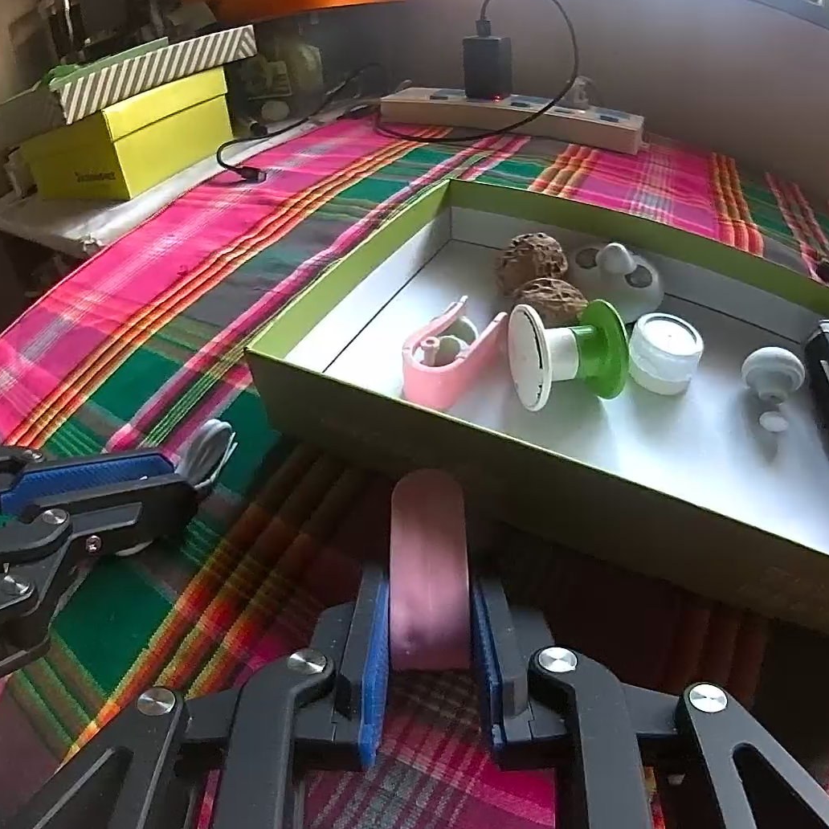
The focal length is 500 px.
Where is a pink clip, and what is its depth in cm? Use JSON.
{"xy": [456, 365], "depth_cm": 15.1}
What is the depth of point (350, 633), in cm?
8.7
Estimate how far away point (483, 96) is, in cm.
38.8
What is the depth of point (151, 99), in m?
0.316
